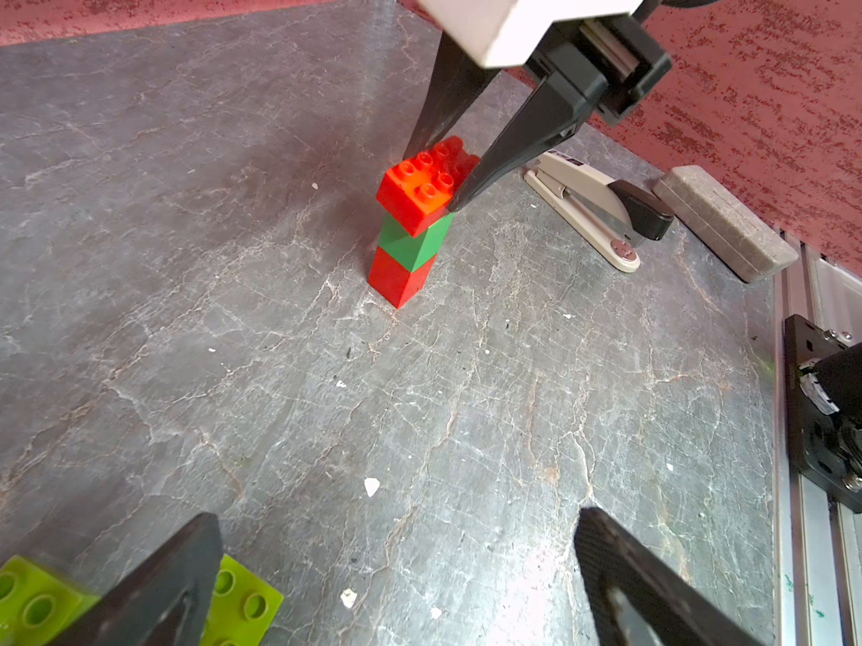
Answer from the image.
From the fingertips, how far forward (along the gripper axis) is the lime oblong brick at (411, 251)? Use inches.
7 inches
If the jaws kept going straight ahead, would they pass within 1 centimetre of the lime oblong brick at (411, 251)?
no
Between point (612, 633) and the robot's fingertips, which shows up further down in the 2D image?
point (612, 633)
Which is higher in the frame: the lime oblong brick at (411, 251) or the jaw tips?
the lime oblong brick at (411, 251)
